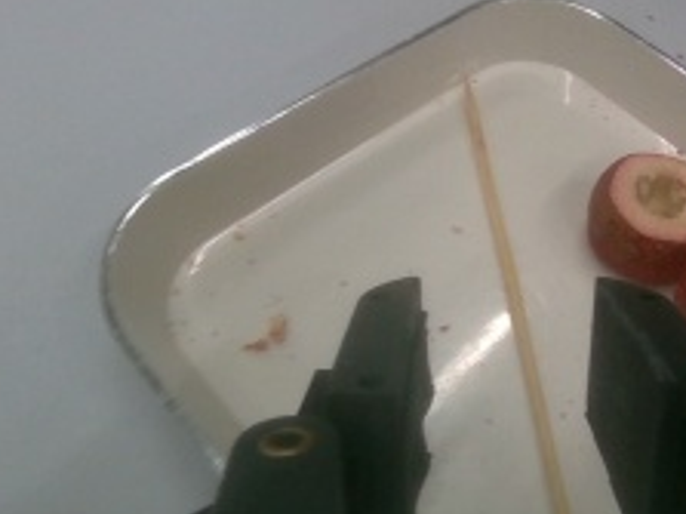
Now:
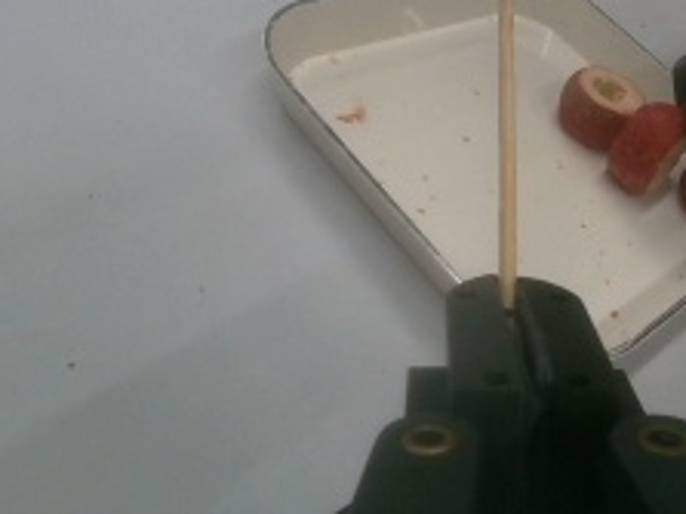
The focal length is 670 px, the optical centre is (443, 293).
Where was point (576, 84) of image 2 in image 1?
[607, 197]
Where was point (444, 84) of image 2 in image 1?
[408, 228]
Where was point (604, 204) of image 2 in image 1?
hidden
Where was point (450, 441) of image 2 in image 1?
on the gripper
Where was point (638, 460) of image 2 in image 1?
on the gripper
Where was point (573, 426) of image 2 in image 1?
on the gripper
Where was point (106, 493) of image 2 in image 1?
out of view
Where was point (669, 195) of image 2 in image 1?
out of view
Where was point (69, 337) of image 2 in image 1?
out of view
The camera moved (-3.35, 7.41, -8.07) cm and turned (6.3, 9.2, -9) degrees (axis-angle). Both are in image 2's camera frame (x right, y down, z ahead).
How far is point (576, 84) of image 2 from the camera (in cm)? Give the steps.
Match in image 1: (607, 197)
Lens distortion: small
With the camera's turn undone = (607, 197) rotated by (-6.3, -9.2, 9) degrees = (503, 290)
Disparity in y = 290 - 84 = 206 px
Pixels from centre = 290 - 293 = -3 px
Depth = (focal length * move down - pixels from centre * move ahead) / disparity = (670 * 7.41 - (-3) * (-8.07)) / 206 = (4964.7 - 24.21) / 206 = 4940.49 / 206 = 24.0 cm
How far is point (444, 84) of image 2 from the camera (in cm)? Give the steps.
Match in image 1: (408, 228)
Lens distortion: small
With the camera's turn undone = (408, 228) rotated by (-6.3, -9.2, 9) degrees = (304, 288)
Disparity in y = 288 - 84 = 204 px
Pixels from centre = 288 - 293 = -5 px
Depth = (focal length * move down - pixels from centre * move ahead) / disparity = (670 * 7.41 - (-5) * (-8.07)) / 204 = (4964.7 - 40.35) / 204 = 4924.35 / 204 = 24.1 cm
